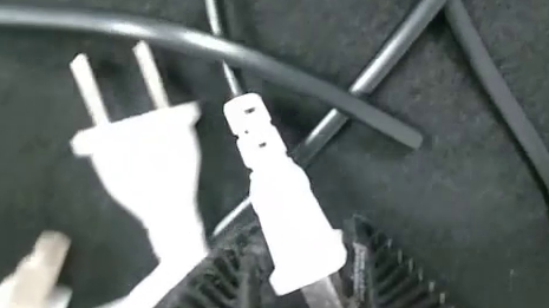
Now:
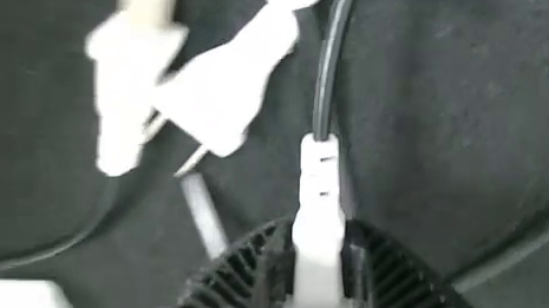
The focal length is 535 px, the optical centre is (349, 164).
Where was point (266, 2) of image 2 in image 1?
[159, 264]
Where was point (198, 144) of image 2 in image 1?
out of view
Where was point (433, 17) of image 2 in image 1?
hidden
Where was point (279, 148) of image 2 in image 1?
out of view
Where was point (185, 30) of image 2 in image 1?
[71, 292]
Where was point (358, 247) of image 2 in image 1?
on the gripper
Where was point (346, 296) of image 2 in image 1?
on the gripper
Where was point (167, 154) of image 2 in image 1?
out of view
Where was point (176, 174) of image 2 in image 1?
out of view
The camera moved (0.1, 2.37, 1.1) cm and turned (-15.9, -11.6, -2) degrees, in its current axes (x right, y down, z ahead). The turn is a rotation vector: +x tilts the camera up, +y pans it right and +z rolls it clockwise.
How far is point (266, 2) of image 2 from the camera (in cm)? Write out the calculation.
In image 1: (159, 264)
Lens distortion: small
Without the rotation = (159, 264) rotated by (15.9, 11.6, 2) degrees = (276, 108)
Disparity in y = 108 − 2 = 106 px
Pixels from centre = 108 − 164 = -56 px
Depth = (focal length × move down − pixels from centre × move ahead) / disparity = (535 × 2.37 − (-56) × 1.1) / 106 = (1267.95 − (-61.6)) / 106 = 1329.55 / 106 = 12.5 cm
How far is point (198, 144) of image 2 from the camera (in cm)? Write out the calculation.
In image 1: out of view, so can't triangulate
Estimated depth ≈ 14.9 cm
